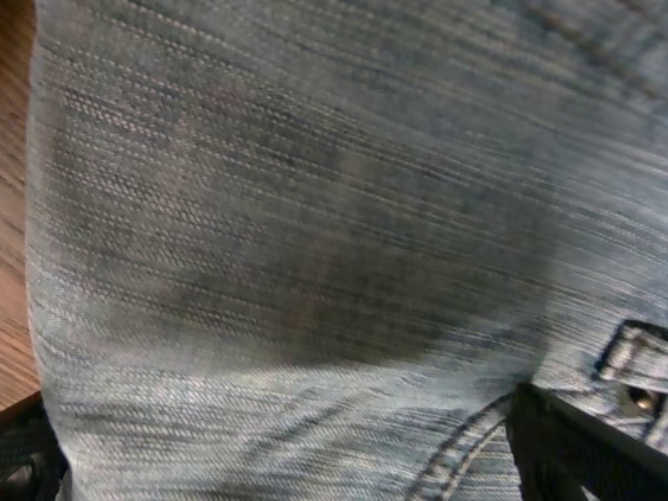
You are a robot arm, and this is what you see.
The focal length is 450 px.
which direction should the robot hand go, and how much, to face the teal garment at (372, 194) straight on right 0.6 inches / up 1.9 inches
